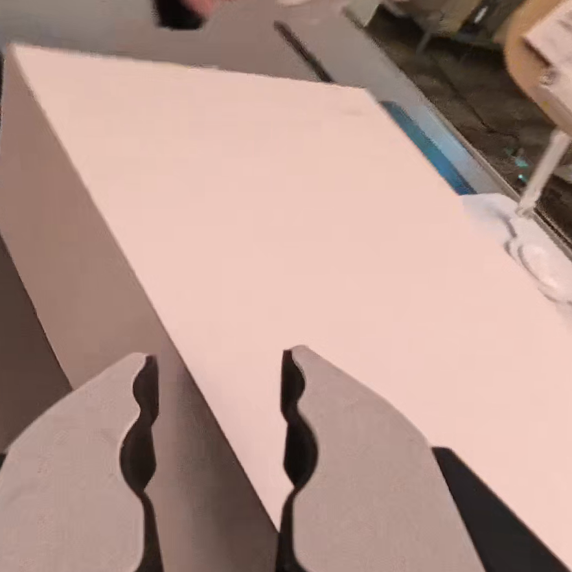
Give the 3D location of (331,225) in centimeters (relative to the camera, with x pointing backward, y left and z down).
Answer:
(-25.0, -1.9, -2.4)

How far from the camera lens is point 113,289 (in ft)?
0.626

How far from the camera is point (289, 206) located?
245 mm

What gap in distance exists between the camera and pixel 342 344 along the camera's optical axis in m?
0.198

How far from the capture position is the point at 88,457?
0.279 feet

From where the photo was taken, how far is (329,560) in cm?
6.8

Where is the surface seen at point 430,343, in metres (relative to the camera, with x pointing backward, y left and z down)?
(-0.223, -0.058, 0.026)

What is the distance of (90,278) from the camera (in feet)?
0.669

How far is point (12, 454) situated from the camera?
0.277ft

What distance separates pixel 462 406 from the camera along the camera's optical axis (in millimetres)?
203

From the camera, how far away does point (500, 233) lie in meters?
0.614
